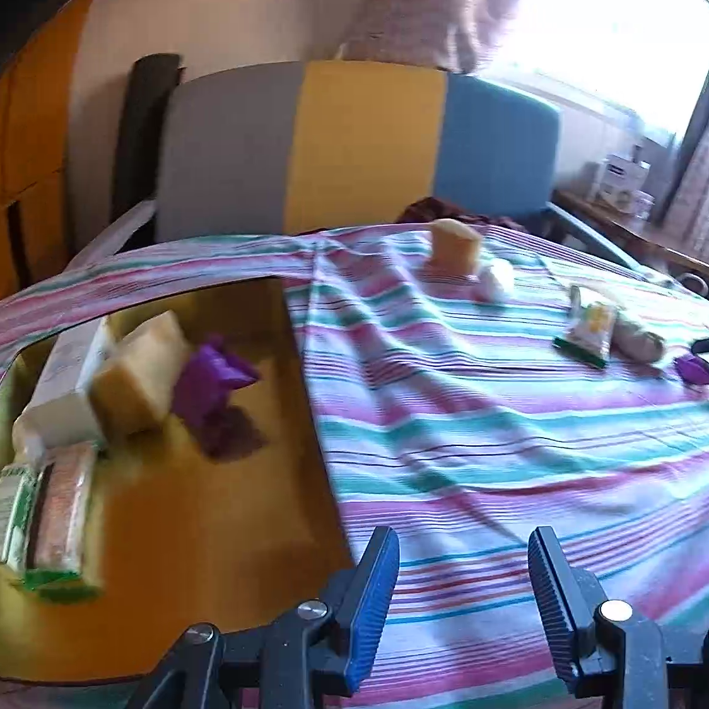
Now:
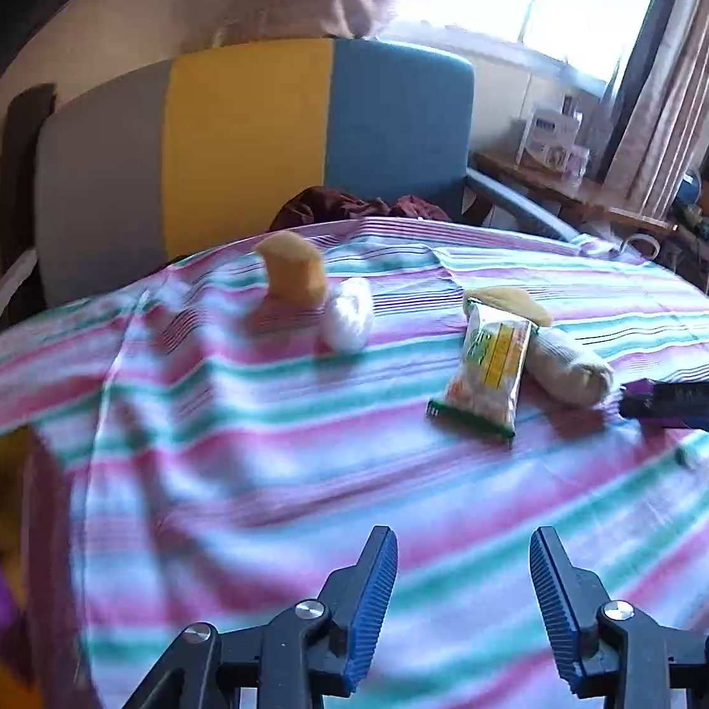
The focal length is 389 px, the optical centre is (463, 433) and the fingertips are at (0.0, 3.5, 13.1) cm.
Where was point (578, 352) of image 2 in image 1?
[645, 325]
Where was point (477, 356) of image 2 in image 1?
[583, 317]
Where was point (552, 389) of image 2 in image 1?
[627, 349]
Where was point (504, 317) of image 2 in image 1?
[598, 297]
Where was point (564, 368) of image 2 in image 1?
[637, 332]
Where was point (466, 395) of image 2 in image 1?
[577, 336]
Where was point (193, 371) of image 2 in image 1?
[392, 290]
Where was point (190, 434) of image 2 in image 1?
[396, 323]
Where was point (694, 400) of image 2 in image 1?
out of view
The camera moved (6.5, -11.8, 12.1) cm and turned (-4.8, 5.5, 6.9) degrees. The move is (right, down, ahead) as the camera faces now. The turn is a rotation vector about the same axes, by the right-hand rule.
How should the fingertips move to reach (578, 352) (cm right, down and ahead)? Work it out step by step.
In image 1: (645, 325)
Lens distortion: too large to triangulate
Depth: about 28.3 cm
Right of the camera: about 8.8 cm
Down from the camera: about -6.1 cm
Offset = (right, down, depth) - fingertips = (8.8, -6.1, 28.3) - (0.0, 3.5, 13.1) = (8.8, -9.6, 15.2) cm
Between the fingers? no
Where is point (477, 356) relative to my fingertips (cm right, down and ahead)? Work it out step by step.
In image 1: (583, 317)
Lens distortion: too large to triangulate
Depth: about 26.4 cm
Right of the camera = (x - centre x) * depth / focal length = (477 - 463) * 26.4 / 389 = 1.0 cm
Down from the camera = (y - centre y) * depth / focal length = (356 - 433) * 26.4 / 389 = -5.2 cm
Offset = (right, down, depth) - fingertips = (1.0, -5.2, 26.4) - (0.0, 3.5, 13.1) = (1.0, -8.7, 13.3) cm
Between the fingers? no
